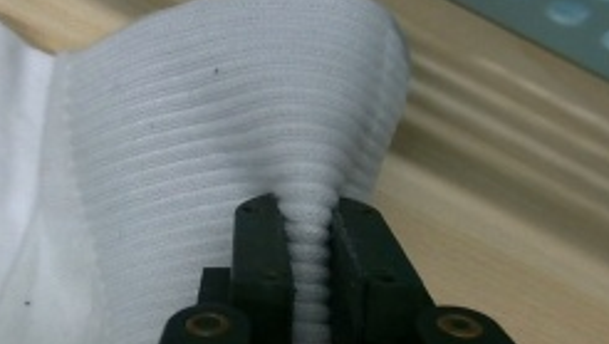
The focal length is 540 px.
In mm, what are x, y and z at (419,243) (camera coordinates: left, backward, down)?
(-31, -150, 20)

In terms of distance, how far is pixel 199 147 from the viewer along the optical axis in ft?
0.37

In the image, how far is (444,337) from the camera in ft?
0.22

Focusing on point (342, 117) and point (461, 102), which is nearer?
point (342, 117)

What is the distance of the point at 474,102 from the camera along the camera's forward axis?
0.16 meters

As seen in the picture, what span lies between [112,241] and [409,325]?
0.07 meters

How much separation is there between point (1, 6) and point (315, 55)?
96 millimetres

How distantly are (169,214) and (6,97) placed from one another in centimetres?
6.4

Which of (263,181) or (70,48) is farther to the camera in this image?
(70,48)

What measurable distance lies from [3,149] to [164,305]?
6.6 centimetres

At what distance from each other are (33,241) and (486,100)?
0.417ft

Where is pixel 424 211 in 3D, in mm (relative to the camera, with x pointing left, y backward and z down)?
(-33, -151, 11)

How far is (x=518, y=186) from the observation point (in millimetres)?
155

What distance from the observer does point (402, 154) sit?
153 millimetres

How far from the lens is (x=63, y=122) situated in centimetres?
13.2

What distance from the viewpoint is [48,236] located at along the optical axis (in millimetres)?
129

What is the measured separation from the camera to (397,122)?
0.15 m

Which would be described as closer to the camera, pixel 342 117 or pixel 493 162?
pixel 342 117

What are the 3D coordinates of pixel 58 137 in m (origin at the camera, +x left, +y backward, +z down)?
(0.063, -0.133, -0.009)

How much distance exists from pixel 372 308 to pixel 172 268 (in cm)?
4.9

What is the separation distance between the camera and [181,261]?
0.11 meters
